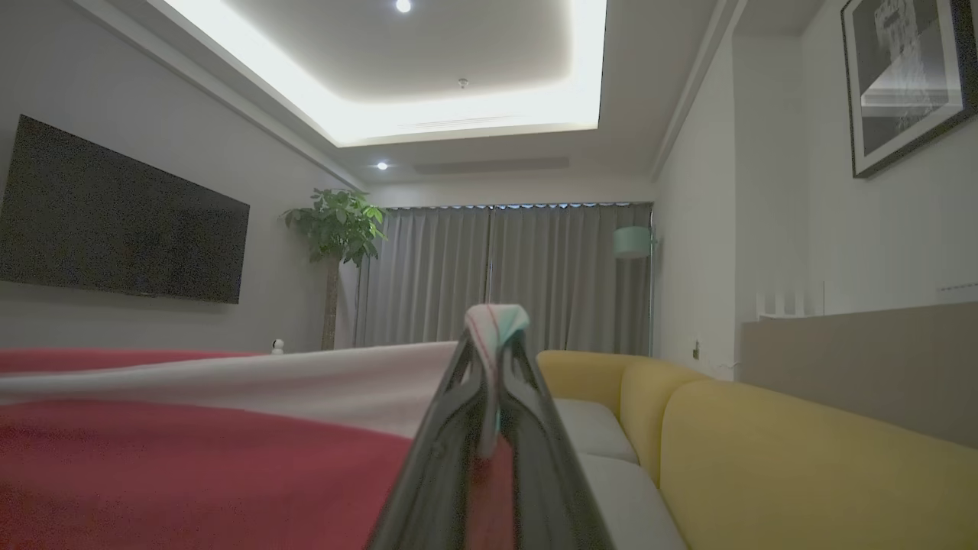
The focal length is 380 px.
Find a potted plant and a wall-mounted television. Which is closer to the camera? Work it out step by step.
Potted plant: at (335, 224), depth ~ 316.5 cm
Wall-mounted television: at (114, 221), depth ~ 185.4 cm
Depths: 185.4 < 316.5
Closer to the camera: wall-mounted television
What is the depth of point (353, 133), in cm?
326.3
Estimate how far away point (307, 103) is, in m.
2.917
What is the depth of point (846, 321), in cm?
88.9
